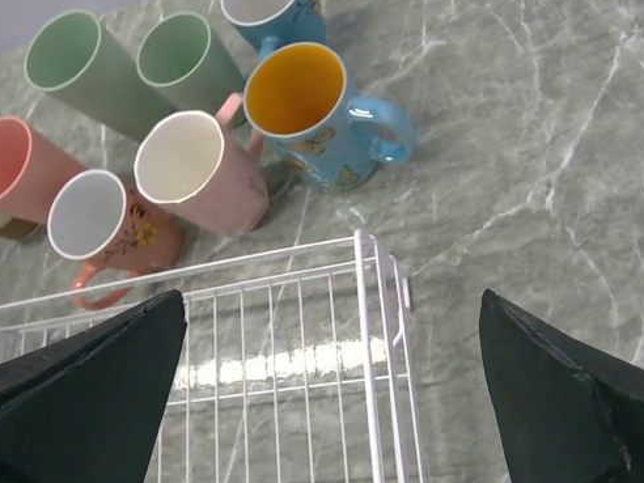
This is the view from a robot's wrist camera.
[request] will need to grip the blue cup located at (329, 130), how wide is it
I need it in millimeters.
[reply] 80 millimeters wide.
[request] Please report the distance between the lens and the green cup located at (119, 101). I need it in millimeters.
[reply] It's about 503 millimeters away.
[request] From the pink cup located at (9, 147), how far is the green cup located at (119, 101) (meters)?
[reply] My estimate is 0.112 meters.
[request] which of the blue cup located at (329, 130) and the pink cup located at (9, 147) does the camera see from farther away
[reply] It would be the pink cup.
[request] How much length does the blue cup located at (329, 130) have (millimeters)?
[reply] Estimated 131 millimeters.
